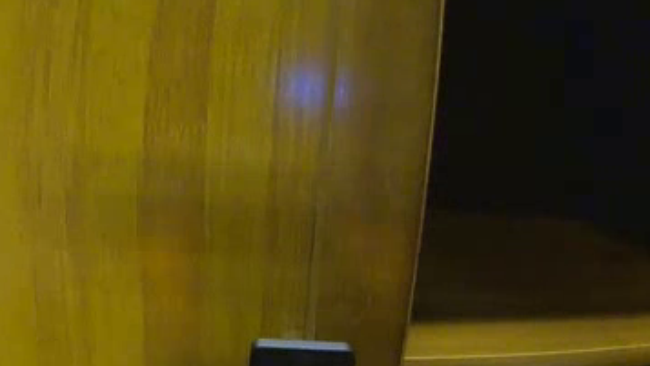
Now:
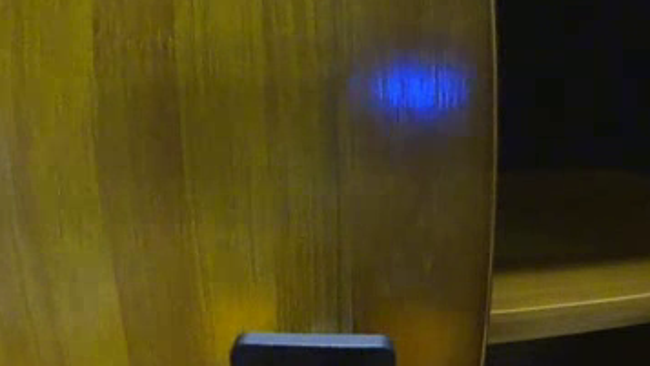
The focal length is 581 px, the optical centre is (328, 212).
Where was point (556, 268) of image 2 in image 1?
[483, 320]
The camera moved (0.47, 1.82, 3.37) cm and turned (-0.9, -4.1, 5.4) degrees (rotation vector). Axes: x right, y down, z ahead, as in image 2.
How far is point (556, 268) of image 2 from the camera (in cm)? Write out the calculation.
Match in image 1: (483, 320)
Lens distortion: too large to triangulate
Depth: about 19.6 cm
